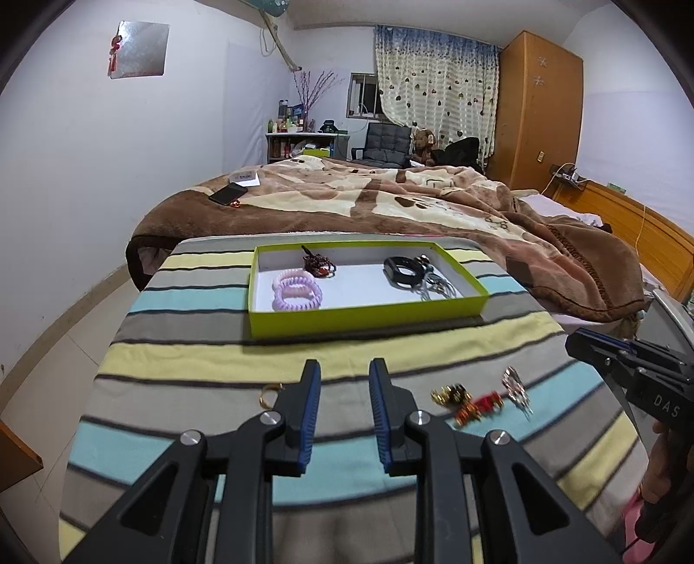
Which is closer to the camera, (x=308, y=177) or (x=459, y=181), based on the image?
(x=308, y=177)

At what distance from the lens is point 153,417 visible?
160mm

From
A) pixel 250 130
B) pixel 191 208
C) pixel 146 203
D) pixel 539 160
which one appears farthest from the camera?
pixel 250 130

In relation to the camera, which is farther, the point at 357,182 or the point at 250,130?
the point at 250,130

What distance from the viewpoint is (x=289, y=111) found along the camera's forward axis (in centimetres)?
228.2

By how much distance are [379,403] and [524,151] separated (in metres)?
2.188

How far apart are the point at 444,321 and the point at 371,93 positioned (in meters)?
2.829

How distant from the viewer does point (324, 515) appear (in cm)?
12.5

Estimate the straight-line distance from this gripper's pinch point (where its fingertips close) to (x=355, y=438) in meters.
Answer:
0.081

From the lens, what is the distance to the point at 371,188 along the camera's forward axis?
3.334 ft

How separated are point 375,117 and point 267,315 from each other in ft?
9.178

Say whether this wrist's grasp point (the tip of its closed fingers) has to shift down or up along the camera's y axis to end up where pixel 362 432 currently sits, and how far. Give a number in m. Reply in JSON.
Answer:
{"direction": "down", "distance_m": 0.065}

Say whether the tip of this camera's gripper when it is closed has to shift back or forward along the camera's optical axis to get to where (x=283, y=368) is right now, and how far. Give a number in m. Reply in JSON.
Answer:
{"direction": "forward", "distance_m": 0.094}

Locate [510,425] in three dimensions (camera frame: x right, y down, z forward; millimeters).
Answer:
(147, 112, 181)

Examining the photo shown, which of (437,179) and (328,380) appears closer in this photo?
(328,380)

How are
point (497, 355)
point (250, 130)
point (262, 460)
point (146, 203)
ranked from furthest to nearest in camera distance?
point (250, 130)
point (146, 203)
point (497, 355)
point (262, 460)

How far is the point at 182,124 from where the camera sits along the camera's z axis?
1.205 m

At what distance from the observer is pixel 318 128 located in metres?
2.417

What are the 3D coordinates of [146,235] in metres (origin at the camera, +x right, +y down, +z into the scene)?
(-0.600, -0.191, 0.634)

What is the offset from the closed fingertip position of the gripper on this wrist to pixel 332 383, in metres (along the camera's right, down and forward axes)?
(-0.009, 0.037, 0.084)

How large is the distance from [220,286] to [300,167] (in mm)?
1206

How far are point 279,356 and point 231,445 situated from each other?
177mm

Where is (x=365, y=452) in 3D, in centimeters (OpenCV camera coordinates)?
(1.5, 10.9, 16.6)

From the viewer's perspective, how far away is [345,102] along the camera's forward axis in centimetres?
224.9

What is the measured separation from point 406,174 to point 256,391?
53.79 inches

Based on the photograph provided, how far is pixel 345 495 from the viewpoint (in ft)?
0.451

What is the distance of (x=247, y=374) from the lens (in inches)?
8.42
